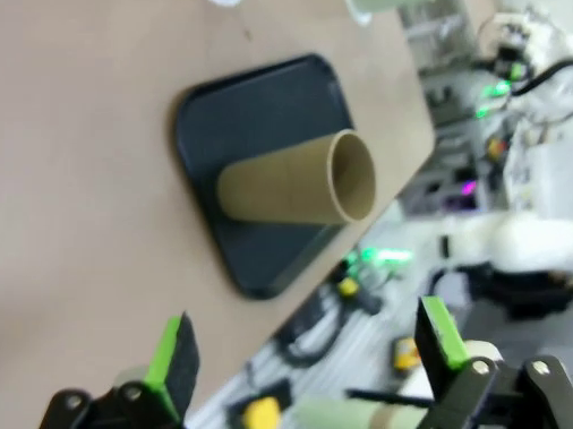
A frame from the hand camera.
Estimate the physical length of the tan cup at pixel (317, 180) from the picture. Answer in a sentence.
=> The true length of the tan cup at pixel (317, 180), not its pixel size, is 16.5 cm.
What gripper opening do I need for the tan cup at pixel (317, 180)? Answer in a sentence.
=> Measured across, the tan cup at pixel (317, 180) comes to 7.2 cm.
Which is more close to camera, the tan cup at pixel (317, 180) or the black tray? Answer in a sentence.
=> Of the tan cup at pixel (317, 180) and the black tray, the camera is closer to the tan cup.
